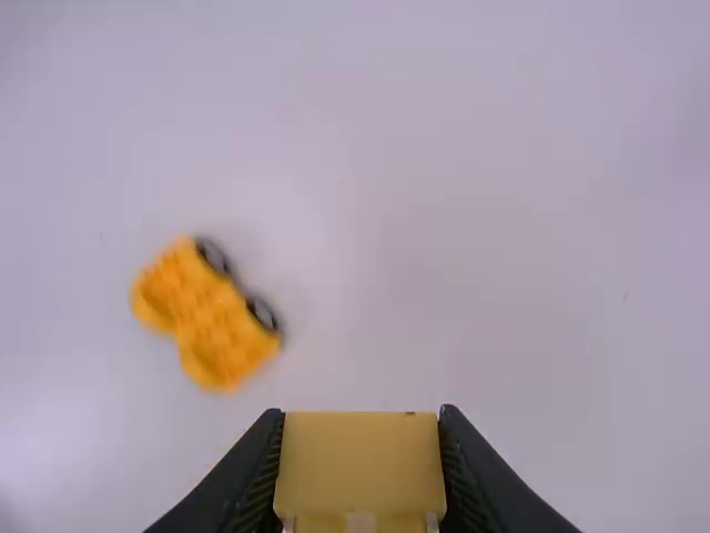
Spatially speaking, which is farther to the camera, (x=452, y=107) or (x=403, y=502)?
(x=452, y=107)

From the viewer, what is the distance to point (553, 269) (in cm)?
28.1

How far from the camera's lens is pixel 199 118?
0.293 metres

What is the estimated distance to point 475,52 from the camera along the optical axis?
0.918ft

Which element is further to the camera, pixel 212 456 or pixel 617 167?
pixel 212 456

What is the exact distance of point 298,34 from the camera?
28.7cm

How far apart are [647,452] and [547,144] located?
0.692 feet

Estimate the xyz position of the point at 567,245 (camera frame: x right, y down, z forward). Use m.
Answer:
(0.136, -0.017, 0.280)

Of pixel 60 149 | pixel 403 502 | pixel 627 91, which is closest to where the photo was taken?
pixel 403 502

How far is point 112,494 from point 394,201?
0.287m

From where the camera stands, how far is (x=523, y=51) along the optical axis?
278 mm

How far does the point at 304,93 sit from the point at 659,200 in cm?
24.0

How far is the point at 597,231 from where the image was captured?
0.914ft

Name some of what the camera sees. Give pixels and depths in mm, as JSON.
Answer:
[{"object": "small yellow plastic block", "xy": [361, 468], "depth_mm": 84}]

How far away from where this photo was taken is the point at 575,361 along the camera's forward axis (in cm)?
28.3

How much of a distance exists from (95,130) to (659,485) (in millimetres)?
448

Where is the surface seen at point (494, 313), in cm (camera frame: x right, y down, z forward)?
(9.0, 2.7, 28.5)

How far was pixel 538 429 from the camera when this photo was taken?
0.286 meters
